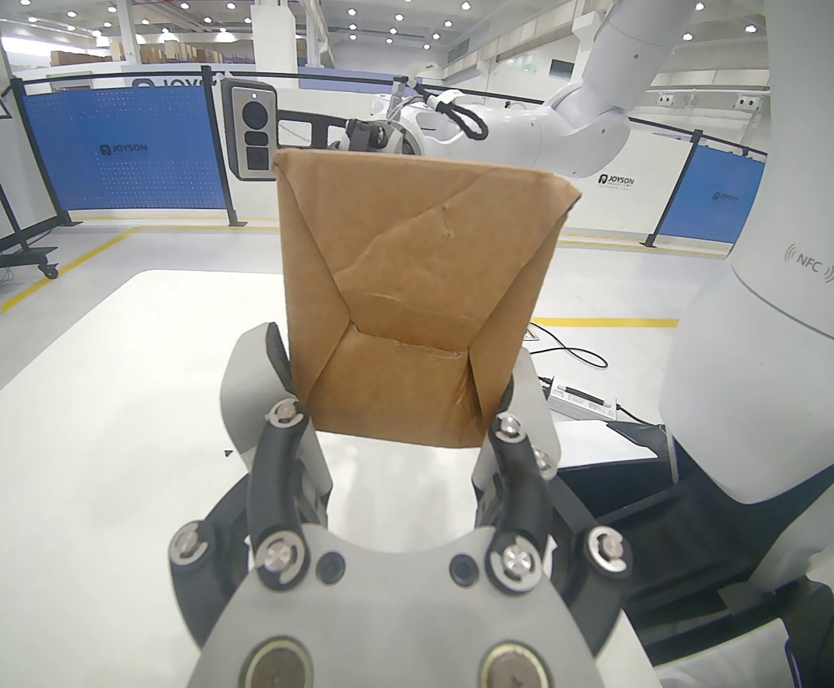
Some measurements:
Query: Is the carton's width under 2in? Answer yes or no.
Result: No
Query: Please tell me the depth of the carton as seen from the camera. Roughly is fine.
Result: The carton sits about 3in away.
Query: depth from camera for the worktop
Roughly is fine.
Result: I'd say 13in.
